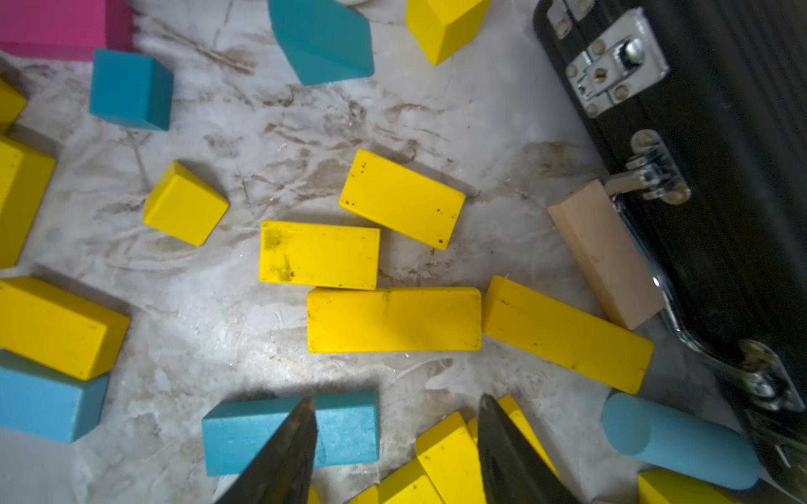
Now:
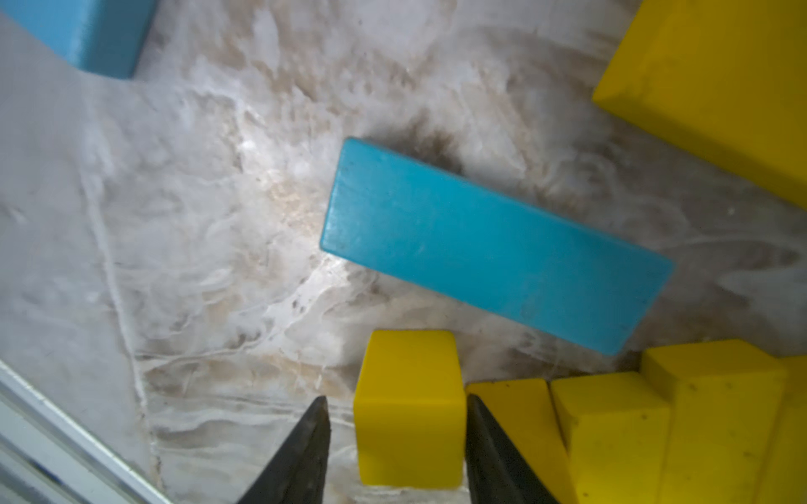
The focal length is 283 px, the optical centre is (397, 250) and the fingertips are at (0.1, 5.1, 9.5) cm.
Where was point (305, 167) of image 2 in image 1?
[196, 427]
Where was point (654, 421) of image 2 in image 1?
[422, 486]
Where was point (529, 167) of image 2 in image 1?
[305, 379]
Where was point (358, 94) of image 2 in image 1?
[211, 383]
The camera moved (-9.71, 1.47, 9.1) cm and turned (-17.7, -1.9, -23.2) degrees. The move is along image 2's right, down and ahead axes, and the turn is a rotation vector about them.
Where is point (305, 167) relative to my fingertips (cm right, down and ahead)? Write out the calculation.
Same point in image 1: (196, 427)
Lens distortion: small
Corrected for the turn = (196, 427) rotated by (17.7, 1.9, 23.2) degrees = (195, 244)
Shift in x = 195 - 305 = -110 px
Pixels from centre = 195 - 397 = -202 px
Depth = (focal length * move right - pixels from centre * move ahead) / shift = (283 * (-9.71) - (-202) * 9.1) / (-110) = (-2747.93 - (-1838.2)) / (-110) = -909.73 / (-110) = 8.3 cm
Right of the camera = (x - centre x) * depth / focal length = (305 - 397) * 8.3 / 283 = -2.7 cm
Down from the camera = (y - centre y) * depth / focal length = (167 - 250) * 8.3 / 283 = -2.4 cm
From the fingertips = (right, down, depth) - fingertips = (-2.7, -2.4, 8.3) - (0.1, 5.1, 9.5) = (-2.8, -7.5, -1.2) cm
Is that point where the fingertips would close? no
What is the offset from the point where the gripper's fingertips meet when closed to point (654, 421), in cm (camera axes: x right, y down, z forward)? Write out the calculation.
Same point in image 1: (422, 486)
Lens distortion: small
Corrected for the turn = (422, 486) rotated by (17.7, 1.9, 23.2) degrees = (363, 361)
Shift in x = 363 - 654 = -291 px
Pixels from centre = 363 - 397 = -34 px
Depth = (focal length * move right - pixels from centre * move ahead) / shift = (283 * (-9.71) - (-34) * 9.1) / (-291) = (-2747.93 - (-309.4)) / (-291) = -2438.53 / (-291) = 8.4 cm
Right of the camera ~ 7.6 cm
Down from the camera ~ 4.7 cm
From the fingertips = (right, down, depth) - fingertips = (7.6, 4.7, 8.4) - (0.1, 5.1, 9.5) = (7.5, -0.4, -1.1) cm
Is that point where the fingertips would close? no
